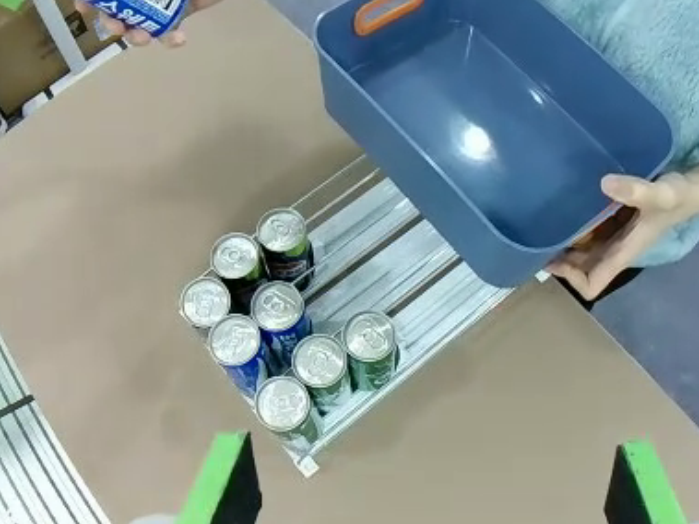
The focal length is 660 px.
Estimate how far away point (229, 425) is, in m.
0.716
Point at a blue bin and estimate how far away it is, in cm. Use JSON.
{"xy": [495, 117], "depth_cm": 64.0}
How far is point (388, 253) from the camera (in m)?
0.804
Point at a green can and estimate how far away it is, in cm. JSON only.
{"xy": [369, 334], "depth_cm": 62.0}
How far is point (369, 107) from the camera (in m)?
0.533
